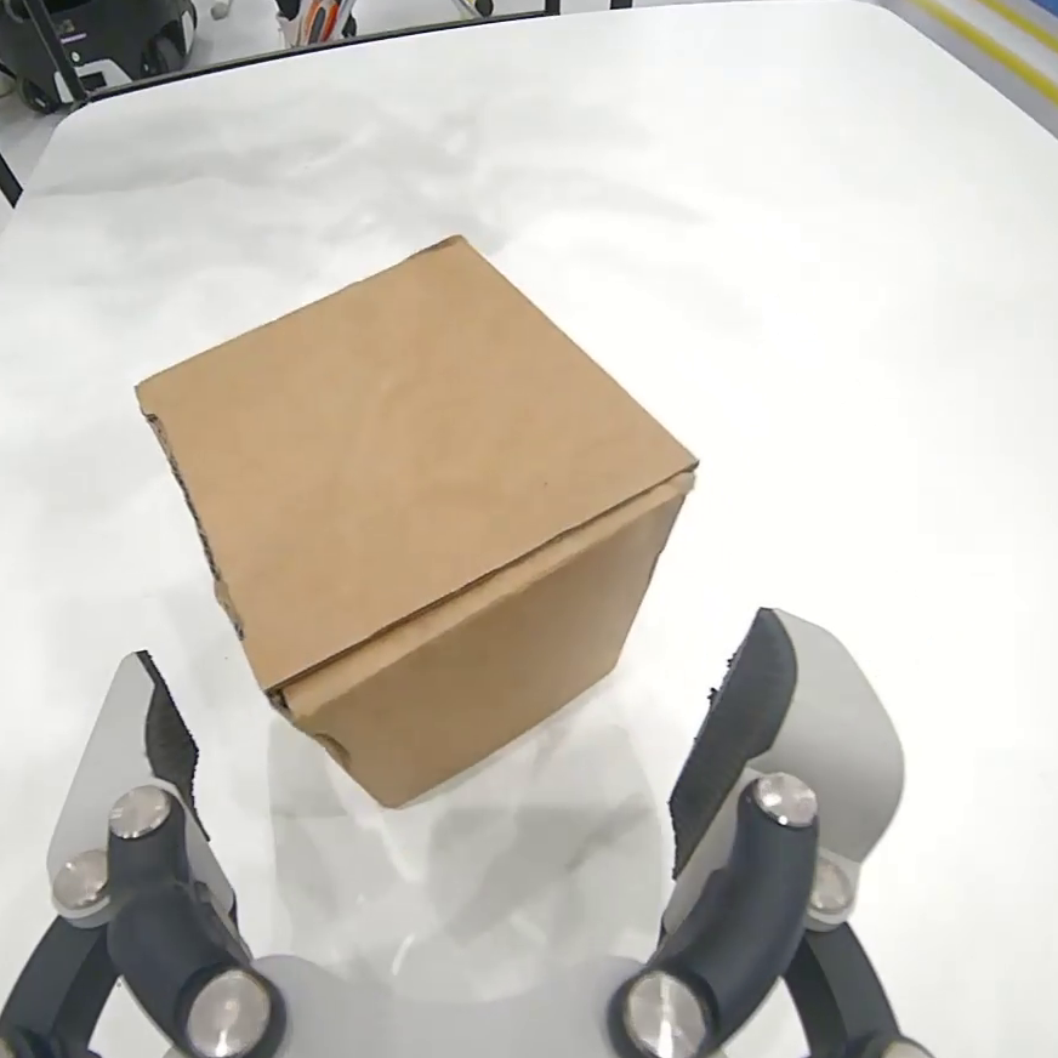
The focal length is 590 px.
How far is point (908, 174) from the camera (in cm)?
27.8
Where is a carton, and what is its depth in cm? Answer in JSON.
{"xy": [419, 521], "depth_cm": 10.2}
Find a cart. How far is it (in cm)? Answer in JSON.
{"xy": [102, 11], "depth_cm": 147.5}
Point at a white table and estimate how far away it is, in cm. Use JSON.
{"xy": [929, 317], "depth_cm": 22.9}
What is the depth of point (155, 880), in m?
0.073
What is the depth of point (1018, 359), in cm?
21.4
